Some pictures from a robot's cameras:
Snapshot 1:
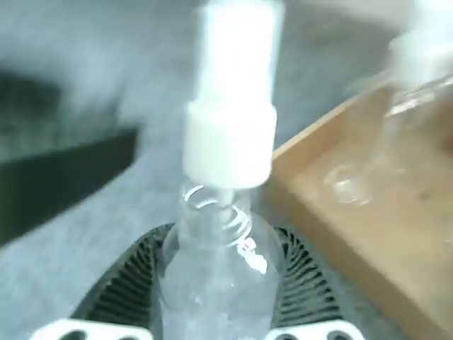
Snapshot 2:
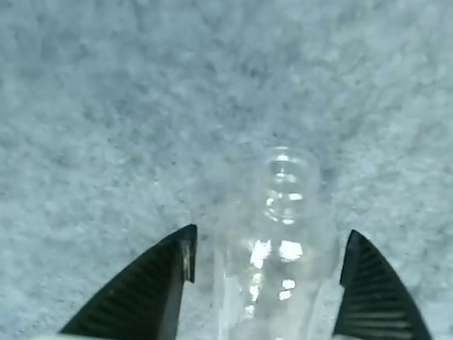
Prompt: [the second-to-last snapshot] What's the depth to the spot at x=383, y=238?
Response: Roughly 22 cm

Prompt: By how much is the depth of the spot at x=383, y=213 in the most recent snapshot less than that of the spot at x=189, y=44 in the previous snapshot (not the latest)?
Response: 24 cm

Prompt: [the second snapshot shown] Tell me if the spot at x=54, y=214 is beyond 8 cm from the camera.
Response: Yep

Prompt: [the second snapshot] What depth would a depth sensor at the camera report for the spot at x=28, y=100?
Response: Roughly 13 cm

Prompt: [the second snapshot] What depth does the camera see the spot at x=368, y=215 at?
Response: Roughly 13 cm

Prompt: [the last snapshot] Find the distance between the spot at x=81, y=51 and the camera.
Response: Roughly 11 cm

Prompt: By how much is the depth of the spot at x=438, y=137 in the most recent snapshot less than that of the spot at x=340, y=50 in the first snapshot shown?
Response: 24 cm

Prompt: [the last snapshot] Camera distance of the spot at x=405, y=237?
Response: Roughly 13 cm

